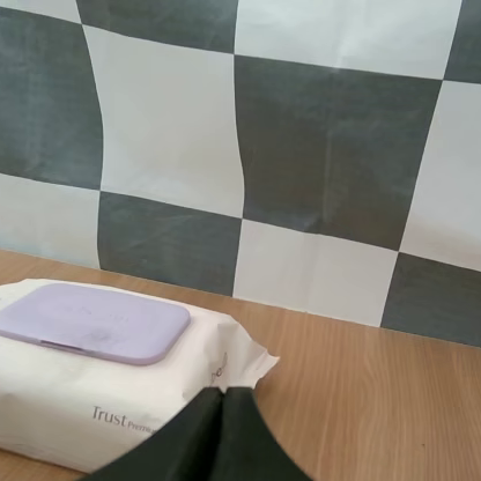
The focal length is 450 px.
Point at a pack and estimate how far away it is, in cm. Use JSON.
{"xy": [69, 369], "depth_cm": 24.3}
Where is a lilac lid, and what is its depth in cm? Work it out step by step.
Position in the image: (91, 323)
Opposite edges: (9, 305), (177, 338)
Size in pixels = √((177 − 9)² + (338 − 305)²) = 171 px
Real size ≈ 10.8 cm
Depth = focal length × real size ÷ size in pixels = 450 × 10.8 ÷ 171 = 28.4 cm
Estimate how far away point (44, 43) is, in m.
0.407
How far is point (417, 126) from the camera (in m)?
0.345
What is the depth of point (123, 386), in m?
0.239
